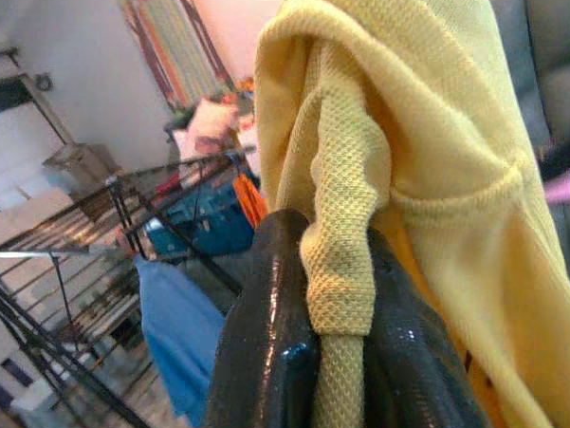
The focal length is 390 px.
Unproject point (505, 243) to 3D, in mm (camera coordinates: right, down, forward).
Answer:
(55, 7, 94)

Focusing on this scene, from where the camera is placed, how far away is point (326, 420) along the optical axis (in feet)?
0.185

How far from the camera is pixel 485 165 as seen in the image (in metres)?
0.079

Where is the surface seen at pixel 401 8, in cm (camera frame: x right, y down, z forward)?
(2.3, -4.1, 7.5)

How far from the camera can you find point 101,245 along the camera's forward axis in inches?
31.17

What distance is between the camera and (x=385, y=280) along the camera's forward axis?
6.2cm

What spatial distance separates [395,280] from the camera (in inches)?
2.46

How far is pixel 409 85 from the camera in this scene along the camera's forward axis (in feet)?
0.236

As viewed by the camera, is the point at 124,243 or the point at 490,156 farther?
the point at 124,243

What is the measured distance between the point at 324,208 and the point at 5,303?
129.8 centimetres

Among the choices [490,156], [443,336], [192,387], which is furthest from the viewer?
[192,387]

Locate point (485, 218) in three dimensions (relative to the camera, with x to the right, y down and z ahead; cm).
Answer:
(4.5, 0.1, 8.5)

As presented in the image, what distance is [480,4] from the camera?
94mm

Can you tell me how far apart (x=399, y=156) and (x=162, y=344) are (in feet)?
2.276

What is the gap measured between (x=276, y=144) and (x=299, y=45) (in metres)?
0.026

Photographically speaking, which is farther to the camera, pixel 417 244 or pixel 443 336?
pixel 417 244

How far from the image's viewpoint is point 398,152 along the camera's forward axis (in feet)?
0.267

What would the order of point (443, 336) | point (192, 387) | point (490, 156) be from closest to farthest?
point (443, 336) < point (490, 156) < point (192, 387)

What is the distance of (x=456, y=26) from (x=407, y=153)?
0.035 meters

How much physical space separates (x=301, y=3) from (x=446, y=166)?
0.143 ft

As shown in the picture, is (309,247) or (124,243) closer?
(309,247)

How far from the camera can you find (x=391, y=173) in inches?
3.31
